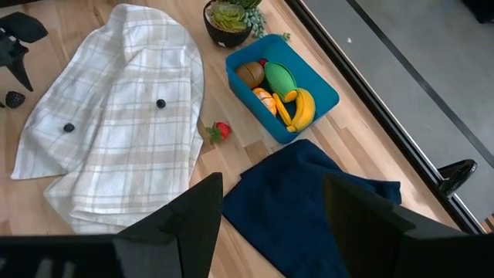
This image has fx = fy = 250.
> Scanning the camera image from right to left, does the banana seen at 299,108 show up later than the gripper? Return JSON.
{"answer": "no"}
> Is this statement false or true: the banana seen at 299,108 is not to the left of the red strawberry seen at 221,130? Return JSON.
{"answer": "true"}
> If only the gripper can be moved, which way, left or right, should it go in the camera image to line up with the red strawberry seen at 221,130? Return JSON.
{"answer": "left"}
